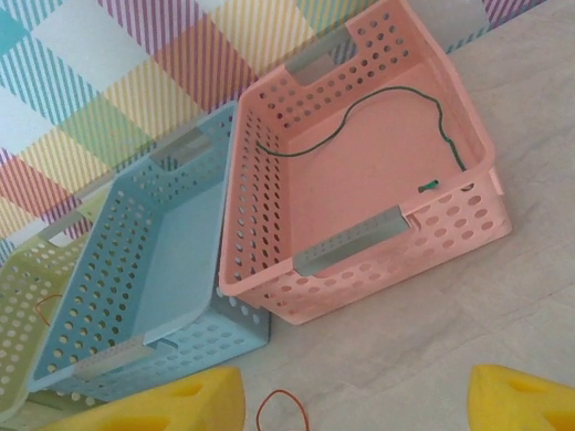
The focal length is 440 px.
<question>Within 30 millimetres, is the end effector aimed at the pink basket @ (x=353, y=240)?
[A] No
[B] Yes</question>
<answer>[A] No</answer>
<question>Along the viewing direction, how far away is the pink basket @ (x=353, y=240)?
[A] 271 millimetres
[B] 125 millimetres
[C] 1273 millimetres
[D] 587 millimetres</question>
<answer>[A] 271 millimetres</answer>
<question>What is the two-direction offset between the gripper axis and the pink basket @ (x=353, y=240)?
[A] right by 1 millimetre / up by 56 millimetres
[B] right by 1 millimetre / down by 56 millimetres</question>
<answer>[B] right by 1 millimetre / down by 56 millimetres</answer>
